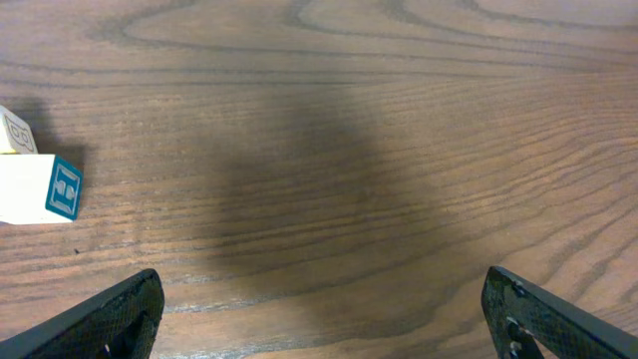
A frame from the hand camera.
[request] What planar nudge makes the fingers point straight at the block seen at 41,180, in m? Use a full sentence.
[reply] To face the block seen at 41,180 head-on, the hand should translate 0.139 m left and 0.003 m up.
[request] Approach-axis distance from fingertips to the block seen at 41,180, please. Give it in m. Use a full sentence.
[reply] The approach depth from the fingertips to the block seen at 41,180 is about 0.073 m.
